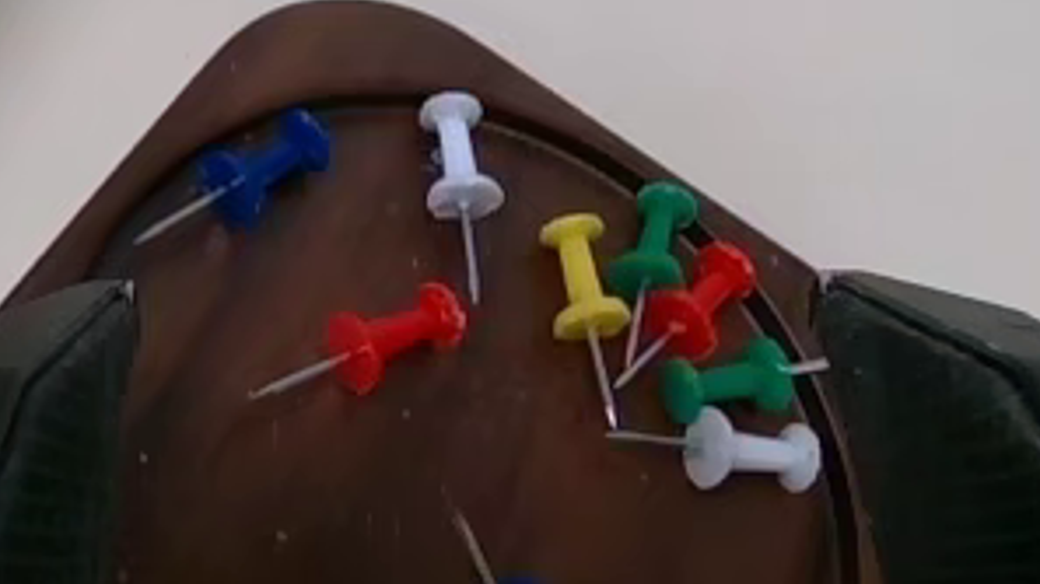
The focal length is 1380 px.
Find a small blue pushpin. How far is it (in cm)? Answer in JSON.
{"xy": [236, 180], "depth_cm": 13.9}
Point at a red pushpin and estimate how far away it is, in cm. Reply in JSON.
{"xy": [362, 340], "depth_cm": 13.8}
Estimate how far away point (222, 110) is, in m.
0.145
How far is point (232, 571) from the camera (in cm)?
12.6
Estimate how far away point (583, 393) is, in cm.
14.5
